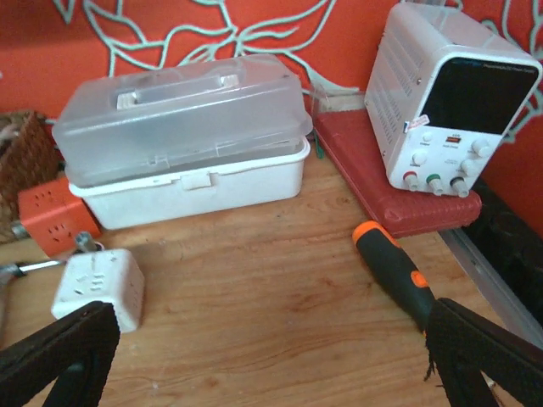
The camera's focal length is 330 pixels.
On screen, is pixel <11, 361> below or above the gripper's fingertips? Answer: below
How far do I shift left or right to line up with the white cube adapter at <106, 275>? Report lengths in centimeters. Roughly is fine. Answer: left: 14 cm
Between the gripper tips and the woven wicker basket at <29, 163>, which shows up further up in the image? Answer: the woven wicker basket at <29, 163>
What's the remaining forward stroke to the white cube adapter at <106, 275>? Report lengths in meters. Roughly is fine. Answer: approx. 0.15 m
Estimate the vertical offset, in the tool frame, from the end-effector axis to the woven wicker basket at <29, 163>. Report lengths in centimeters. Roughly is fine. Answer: down: 7 cm
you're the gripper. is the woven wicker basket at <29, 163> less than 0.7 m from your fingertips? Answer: yes
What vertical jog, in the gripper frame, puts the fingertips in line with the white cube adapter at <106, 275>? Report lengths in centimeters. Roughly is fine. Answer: down: 11 cm
